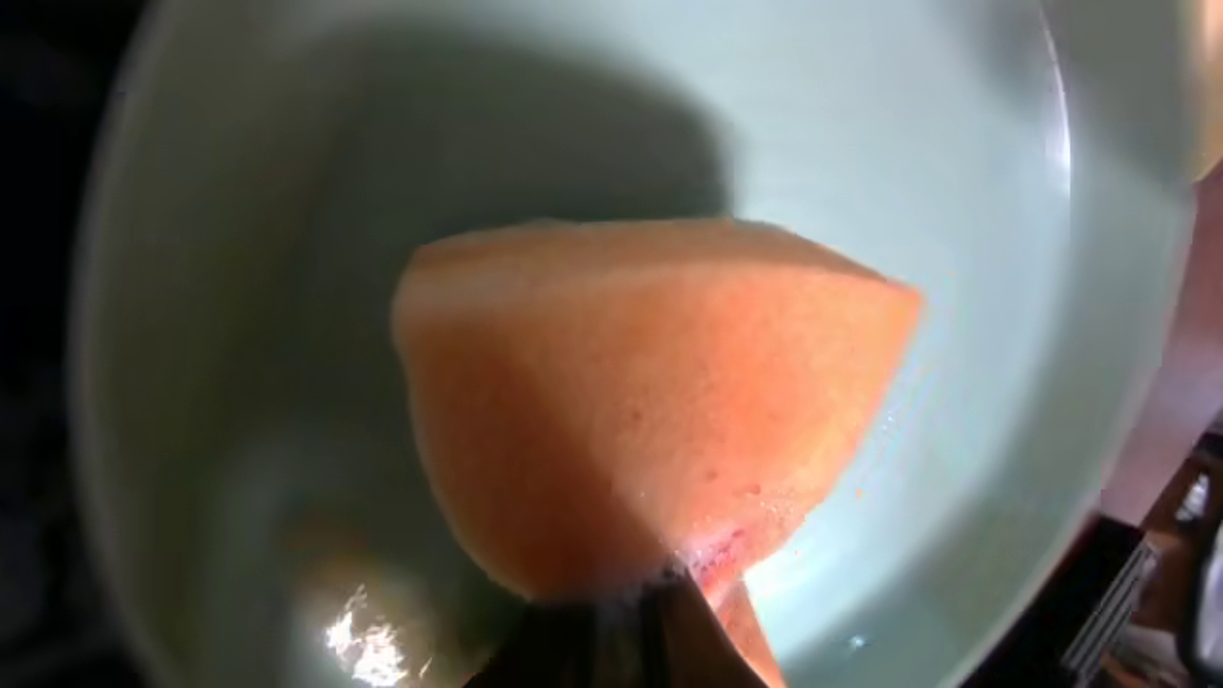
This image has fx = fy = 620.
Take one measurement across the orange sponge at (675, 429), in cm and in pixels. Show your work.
Actual size ≈ 6.1 cm
Edge pixels: (394, 326), (830, 486)
Size in pixels = sqrt((830 - 394)^2 + (486 - 326)^2) = 464 px
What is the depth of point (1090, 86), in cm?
12.3
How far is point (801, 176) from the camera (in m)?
0.106
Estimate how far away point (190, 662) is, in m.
0.080
